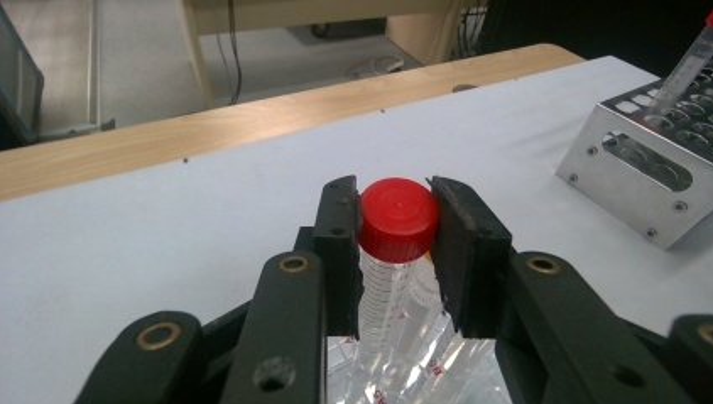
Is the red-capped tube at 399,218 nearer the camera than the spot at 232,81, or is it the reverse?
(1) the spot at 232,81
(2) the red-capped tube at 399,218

(2) the red-capped tube at 399,218

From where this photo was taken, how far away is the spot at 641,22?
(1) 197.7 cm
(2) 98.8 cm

(2) 98.8 cm

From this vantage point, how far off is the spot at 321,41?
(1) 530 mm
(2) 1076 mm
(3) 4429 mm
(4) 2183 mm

(4) 2183 mm

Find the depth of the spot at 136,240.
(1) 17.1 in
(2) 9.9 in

(2) 9.9 in

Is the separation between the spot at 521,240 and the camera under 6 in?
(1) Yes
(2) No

(2) No

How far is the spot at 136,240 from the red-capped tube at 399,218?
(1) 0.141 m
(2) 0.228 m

(2) 0.228 m

